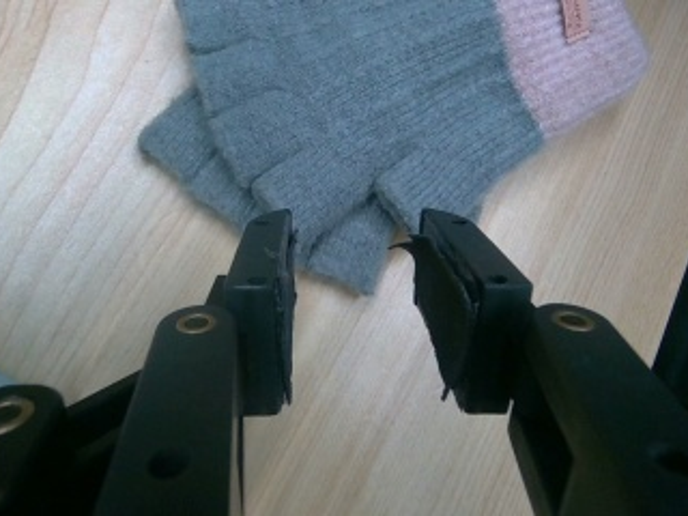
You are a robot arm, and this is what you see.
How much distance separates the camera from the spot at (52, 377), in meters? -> 0.134 meters
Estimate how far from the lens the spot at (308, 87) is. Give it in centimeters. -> 15.9 centimeters
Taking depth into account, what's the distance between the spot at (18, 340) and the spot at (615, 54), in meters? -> 0.222 meters
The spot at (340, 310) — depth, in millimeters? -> 158 millimeters
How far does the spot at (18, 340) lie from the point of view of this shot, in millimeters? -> 134 millimeters
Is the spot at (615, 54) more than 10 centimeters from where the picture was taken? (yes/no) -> yes
